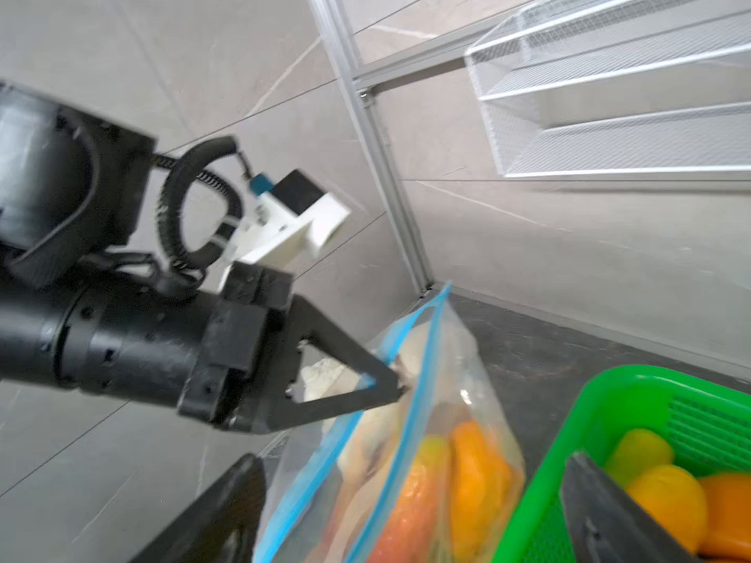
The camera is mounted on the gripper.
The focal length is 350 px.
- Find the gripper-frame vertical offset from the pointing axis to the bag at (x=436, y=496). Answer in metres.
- The gripper's vertical error to the bag at (x=436, y=496), expressed in its own frame, is 0.202 m down.
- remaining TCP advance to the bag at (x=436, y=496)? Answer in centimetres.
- 12.2 cm along the approach axis.
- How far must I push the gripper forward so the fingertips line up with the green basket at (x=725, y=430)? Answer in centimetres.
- Roughly 16.8 cm ahead of the tips.
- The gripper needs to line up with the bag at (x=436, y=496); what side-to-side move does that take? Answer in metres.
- Should be 0.012 m to the right.
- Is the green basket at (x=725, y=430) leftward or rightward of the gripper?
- Looks like right.
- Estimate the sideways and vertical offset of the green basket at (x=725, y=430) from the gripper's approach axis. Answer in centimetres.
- Move 27.8 cm to the right and 18.2 cm down.
